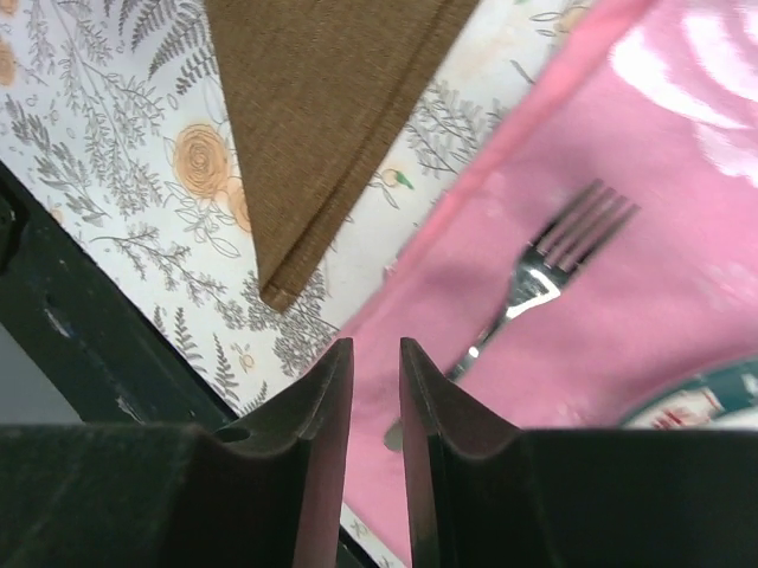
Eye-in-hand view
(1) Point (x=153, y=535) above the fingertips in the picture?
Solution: no
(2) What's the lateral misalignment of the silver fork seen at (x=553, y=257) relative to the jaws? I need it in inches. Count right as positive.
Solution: 2.8
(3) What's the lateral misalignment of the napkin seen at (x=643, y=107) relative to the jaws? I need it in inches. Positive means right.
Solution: 3.6
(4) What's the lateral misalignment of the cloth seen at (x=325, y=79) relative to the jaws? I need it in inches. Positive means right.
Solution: -0.9
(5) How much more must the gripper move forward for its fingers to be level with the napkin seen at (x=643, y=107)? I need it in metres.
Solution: 0.069
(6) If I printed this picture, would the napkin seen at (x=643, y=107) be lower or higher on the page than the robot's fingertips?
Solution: higher
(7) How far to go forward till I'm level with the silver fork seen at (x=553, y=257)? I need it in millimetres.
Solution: 51
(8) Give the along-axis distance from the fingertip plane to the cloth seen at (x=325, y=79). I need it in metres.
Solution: 0.129
